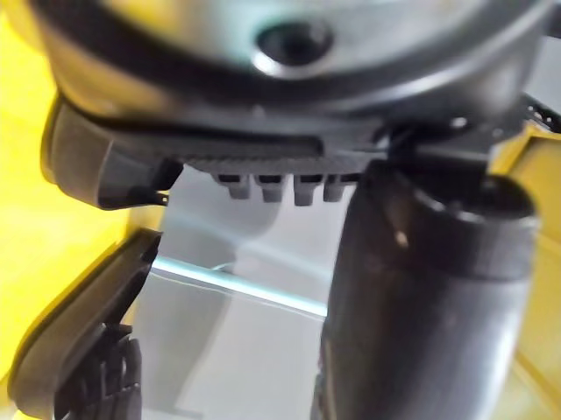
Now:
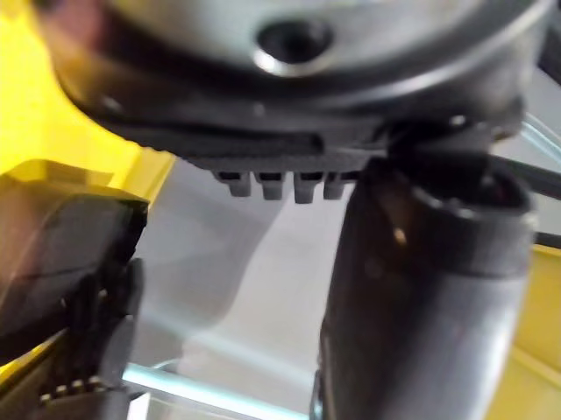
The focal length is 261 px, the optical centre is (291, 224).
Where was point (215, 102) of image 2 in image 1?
on the gripper
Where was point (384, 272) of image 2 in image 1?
on the gripper
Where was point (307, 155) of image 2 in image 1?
on the gripper
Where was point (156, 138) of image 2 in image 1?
on the gripper
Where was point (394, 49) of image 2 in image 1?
moved
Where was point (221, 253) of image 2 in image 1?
hidden
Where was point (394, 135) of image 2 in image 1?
on the gripper
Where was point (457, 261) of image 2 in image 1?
on the gripper
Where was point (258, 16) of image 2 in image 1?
moved
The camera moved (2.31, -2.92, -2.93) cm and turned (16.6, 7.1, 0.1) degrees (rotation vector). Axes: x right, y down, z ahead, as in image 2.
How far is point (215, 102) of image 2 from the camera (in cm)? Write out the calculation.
Match in image 1: it moves with the camera, so can't triangulate
Estimated depth ≈ 5.0 cm
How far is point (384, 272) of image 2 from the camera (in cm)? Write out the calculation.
Match in image 1: it moves with the camera, so can't triangulate
Estimated depth ≈ 5.2 cm
